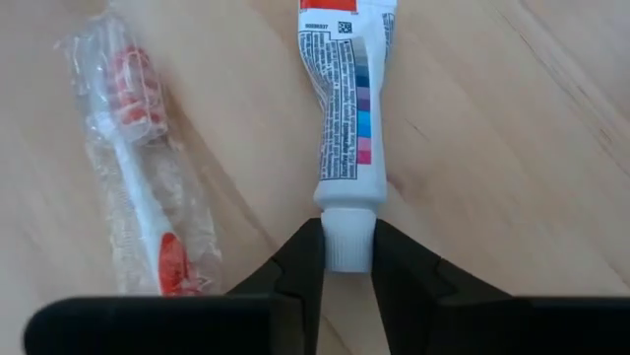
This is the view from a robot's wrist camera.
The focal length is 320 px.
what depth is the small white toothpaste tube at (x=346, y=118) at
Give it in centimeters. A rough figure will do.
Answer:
10
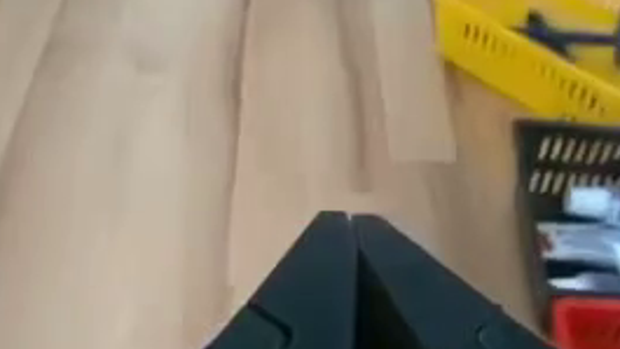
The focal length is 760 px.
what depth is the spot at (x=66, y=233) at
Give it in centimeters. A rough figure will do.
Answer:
41
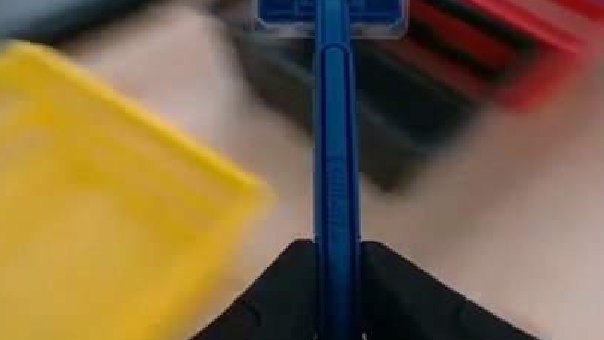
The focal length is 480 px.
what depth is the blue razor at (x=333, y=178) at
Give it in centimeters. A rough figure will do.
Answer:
11
